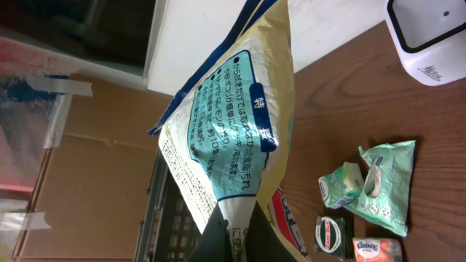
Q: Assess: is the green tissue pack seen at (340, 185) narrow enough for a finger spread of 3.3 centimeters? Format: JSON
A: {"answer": false}
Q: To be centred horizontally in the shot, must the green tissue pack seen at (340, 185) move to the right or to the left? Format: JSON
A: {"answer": "left"}
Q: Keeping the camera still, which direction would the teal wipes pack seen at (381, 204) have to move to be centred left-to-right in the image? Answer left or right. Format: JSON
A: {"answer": "left"}
